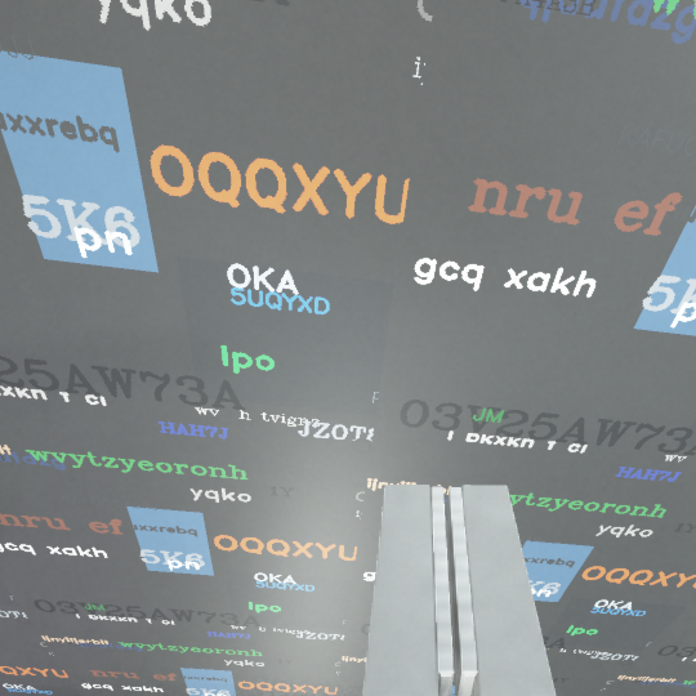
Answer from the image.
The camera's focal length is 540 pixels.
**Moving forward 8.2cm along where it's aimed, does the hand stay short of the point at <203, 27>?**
no

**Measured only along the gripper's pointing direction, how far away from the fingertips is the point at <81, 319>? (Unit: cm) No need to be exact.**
approximately 6cm

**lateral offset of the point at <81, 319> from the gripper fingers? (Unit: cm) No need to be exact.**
left: 9cm

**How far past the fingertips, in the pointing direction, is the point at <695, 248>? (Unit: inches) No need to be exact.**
approximately 2in

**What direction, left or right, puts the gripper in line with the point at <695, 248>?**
right

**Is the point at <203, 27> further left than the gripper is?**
yes

